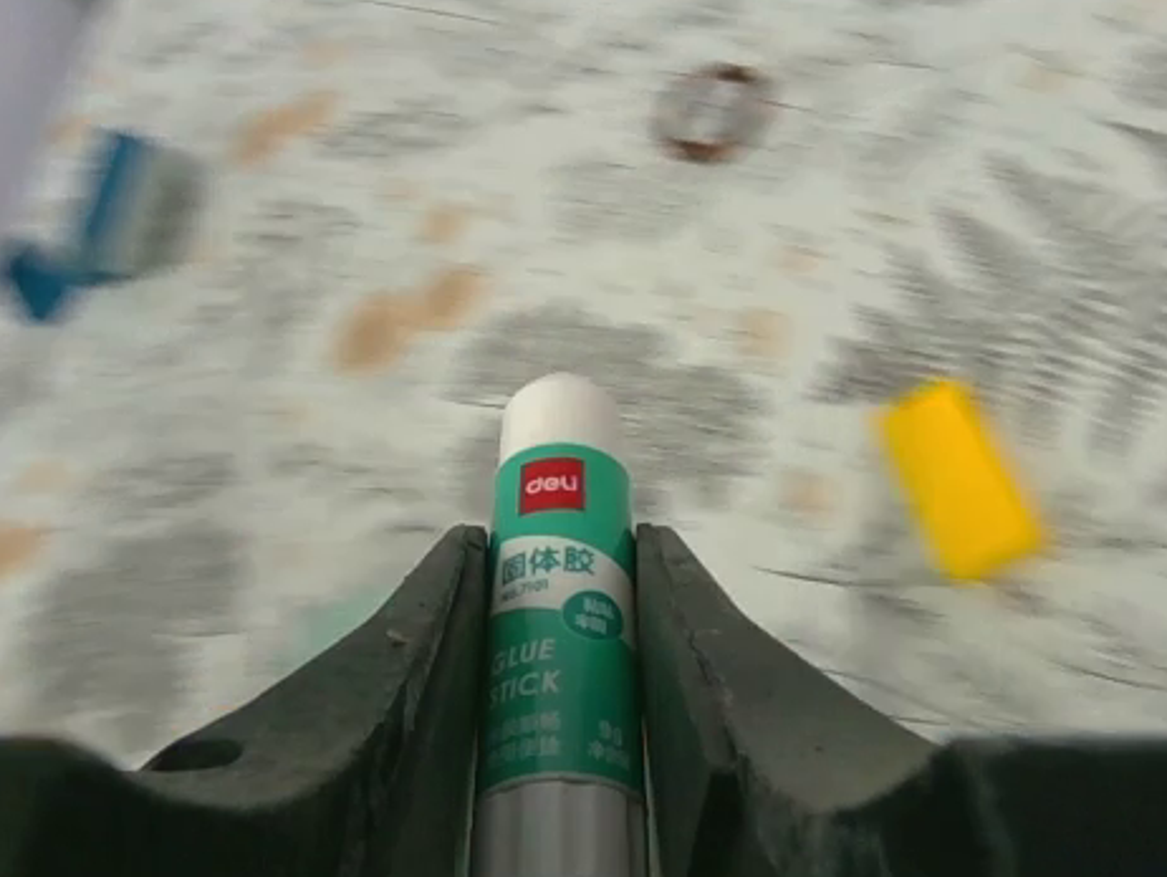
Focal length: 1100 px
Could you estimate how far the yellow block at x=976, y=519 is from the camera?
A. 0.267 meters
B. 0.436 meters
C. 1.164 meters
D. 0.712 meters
A
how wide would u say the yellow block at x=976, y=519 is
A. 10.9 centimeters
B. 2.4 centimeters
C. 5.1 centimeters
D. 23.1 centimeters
B
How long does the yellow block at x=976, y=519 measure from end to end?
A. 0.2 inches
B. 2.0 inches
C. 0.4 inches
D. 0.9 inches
B
